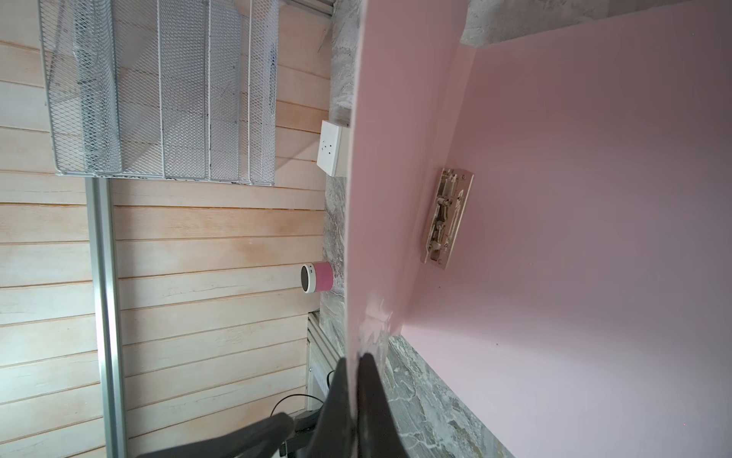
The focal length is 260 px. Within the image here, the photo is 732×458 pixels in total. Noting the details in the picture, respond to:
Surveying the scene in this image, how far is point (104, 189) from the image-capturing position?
0.467m

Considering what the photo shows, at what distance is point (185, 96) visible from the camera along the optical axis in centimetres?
50.3

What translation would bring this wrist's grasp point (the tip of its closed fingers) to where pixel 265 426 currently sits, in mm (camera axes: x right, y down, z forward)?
(-44, 53, 46)

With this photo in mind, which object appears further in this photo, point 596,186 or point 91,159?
point 91,159

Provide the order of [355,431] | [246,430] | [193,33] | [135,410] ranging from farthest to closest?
[135,410], [193,33], [246,430], [355,431]

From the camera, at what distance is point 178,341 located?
588 mm

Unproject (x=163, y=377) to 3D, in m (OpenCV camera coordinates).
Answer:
(-0.420, 0.327, 0.584)

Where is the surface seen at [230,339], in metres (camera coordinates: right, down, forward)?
(-0.293, 0.267, 0.640)

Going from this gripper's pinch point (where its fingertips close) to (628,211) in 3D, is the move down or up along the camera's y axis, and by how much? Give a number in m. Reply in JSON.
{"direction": "up", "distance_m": 0.058}

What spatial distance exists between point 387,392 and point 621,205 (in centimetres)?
36.6

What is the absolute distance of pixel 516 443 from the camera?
0.189 metres

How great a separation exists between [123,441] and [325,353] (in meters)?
0.452

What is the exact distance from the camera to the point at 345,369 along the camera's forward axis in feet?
0.273

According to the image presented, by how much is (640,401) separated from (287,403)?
2.602 ft

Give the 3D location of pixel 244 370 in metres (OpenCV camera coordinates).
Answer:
(-0.268, 0.355, 0.668)

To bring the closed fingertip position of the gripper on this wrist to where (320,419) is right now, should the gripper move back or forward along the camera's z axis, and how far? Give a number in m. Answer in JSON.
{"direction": "back", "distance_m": 0.028}

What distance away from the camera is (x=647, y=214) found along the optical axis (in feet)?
0.488

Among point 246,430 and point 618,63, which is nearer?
point 246,430

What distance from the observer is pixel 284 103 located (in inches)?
24.11

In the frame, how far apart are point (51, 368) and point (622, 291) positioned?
84.2 cm

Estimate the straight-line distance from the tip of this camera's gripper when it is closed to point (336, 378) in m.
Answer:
0.015

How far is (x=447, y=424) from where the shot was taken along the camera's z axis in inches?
11.50

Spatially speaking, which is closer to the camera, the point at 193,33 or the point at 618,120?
the point at 618,120

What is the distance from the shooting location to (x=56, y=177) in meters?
0.458

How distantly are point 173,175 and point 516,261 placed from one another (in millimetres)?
576

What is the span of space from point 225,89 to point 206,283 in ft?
1.319

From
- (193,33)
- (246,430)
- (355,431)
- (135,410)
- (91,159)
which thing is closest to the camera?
(355,431)
